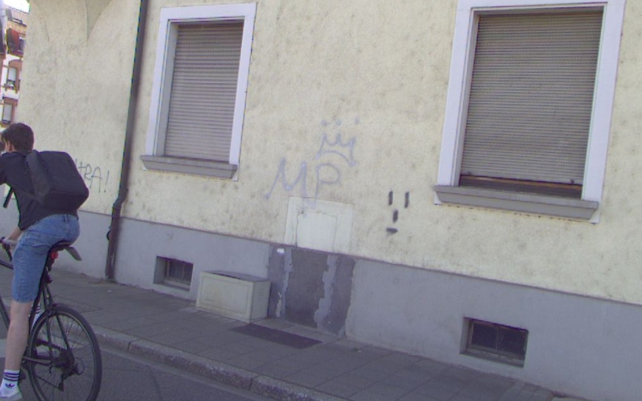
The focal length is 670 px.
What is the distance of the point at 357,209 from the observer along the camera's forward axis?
7.36m

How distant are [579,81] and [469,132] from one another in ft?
3.66

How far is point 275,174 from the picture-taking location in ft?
25.8

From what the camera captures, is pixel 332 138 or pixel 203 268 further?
pixel 203 268

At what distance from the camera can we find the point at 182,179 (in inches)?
334

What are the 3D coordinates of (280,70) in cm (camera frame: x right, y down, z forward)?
(-48, -147, 789)

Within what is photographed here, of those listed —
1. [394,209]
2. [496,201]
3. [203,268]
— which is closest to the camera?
[496,201]

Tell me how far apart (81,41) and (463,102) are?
5.68m

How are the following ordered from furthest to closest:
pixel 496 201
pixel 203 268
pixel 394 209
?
pixel 203 268, pixel 394 209, pixel 496 201

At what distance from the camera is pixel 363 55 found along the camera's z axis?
24.2ft

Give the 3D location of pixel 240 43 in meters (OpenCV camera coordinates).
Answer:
(-1.02, -1.90, 8.36)

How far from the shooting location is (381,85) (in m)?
7.27

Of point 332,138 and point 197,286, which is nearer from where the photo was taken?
point 332,138

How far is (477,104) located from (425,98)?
52cm

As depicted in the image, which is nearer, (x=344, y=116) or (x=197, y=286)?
(x=344, y=116)

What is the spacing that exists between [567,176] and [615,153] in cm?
49

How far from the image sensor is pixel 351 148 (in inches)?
291

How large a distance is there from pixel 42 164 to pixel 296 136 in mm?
4027

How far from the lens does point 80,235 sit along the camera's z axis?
4.20 metres

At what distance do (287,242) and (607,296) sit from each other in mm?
3352

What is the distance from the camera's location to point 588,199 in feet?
20.6

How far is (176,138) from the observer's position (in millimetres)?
8768

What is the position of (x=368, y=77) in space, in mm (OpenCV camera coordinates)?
(515, -1289, 7366)
